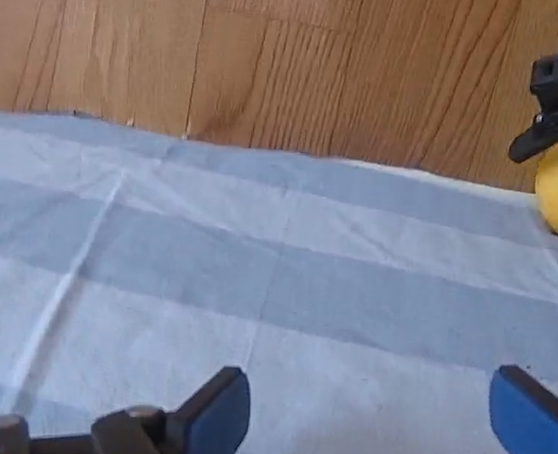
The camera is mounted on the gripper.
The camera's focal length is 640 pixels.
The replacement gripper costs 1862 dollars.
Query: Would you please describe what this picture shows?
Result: A striped blue-grey cloth lies on a wooden surface, with dark and blue gripper parts along the bottom and a yellow object with a black part at the right edge.
Query: If I'm looking through this camera, how far away is the spot at x=372, y=334?
Result: 23.2 cm
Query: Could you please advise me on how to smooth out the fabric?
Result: Hold it gently by its edges and pull it taut to ease out the creases.
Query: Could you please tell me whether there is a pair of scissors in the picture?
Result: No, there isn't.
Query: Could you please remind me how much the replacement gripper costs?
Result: The replacement gripper costs 1862 dollars.
